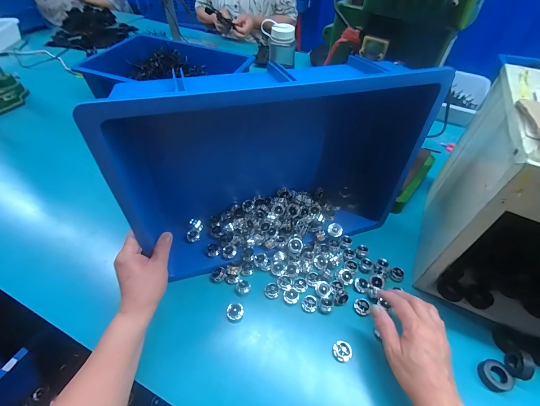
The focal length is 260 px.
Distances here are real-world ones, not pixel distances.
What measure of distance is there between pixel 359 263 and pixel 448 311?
0.523 ft

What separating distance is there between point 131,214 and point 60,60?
981 millimetres

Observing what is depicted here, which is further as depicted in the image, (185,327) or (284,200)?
(284,200)

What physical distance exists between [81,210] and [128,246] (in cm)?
76.8

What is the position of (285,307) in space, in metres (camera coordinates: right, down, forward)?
(0.026, 0.169, 0.426)

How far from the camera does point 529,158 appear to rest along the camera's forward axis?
269 millimetres

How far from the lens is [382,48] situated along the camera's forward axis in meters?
0.493

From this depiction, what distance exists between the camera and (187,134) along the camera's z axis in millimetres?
444

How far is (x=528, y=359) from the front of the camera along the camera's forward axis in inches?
14.02

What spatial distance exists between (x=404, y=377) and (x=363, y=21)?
572 mm

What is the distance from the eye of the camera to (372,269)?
476mm

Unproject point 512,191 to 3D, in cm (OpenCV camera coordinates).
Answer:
(26.5, -1.2, 28.8)

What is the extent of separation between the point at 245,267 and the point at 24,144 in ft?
3.012

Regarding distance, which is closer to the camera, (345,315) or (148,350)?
(148,350)

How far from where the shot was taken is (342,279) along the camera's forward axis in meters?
0.446

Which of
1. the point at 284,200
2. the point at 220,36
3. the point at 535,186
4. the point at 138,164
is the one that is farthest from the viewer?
the point at 220,36

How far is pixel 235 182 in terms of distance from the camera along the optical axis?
21.84 inches

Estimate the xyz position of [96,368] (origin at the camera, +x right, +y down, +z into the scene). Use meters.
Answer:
(-0.199, 0.189, 0.303)

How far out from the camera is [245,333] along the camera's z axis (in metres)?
0.404

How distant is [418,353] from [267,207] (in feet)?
1.057

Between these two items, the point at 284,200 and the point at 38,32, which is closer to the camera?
the point at 284,200

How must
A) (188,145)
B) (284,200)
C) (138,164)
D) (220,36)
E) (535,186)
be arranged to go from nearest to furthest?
1. (535,186)
2. (138,164)
3. (188,145)
4. (284,200)
5. (220,36)

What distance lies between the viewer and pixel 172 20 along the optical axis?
43.72 inches
